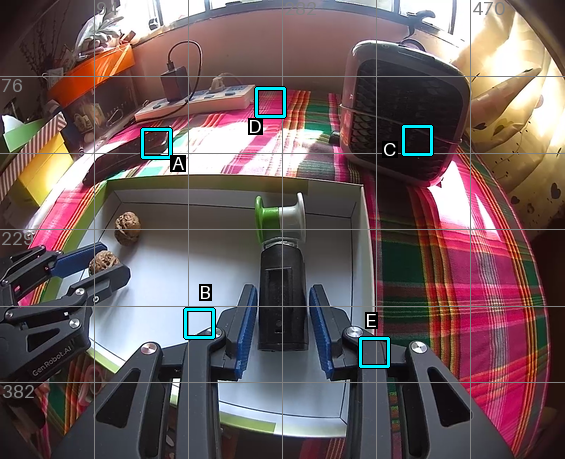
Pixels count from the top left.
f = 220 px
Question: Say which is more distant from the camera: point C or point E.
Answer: Point C.

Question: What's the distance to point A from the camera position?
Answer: 245 millimeters.

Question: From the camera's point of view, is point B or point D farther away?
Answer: Point D.

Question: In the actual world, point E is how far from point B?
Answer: 104 millimeters.

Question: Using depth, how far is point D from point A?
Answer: 202 millimeters.

